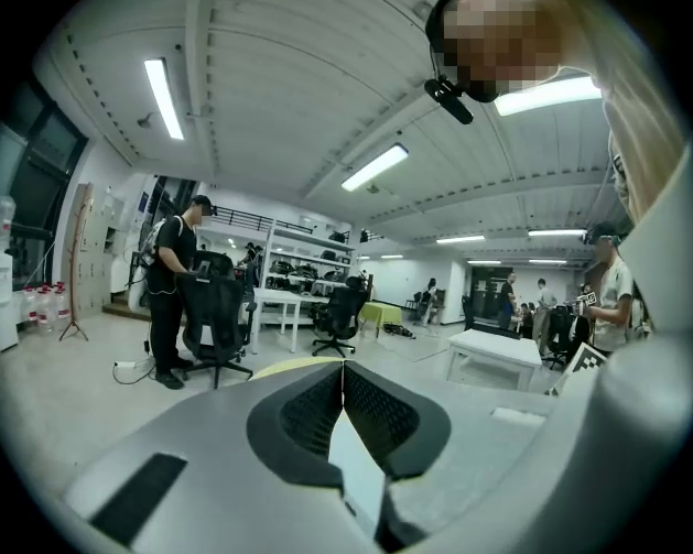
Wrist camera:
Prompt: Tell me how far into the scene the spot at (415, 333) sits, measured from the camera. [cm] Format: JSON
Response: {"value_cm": 394.7}

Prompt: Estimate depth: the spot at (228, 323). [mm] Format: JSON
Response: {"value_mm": 1027}

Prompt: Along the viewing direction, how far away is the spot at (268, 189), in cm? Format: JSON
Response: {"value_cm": 304.8}

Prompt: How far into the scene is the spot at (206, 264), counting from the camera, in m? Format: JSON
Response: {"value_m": 0.836}

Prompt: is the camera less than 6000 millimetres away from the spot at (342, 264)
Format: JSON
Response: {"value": true}

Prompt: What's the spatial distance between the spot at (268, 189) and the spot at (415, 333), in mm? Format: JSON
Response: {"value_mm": 4781}

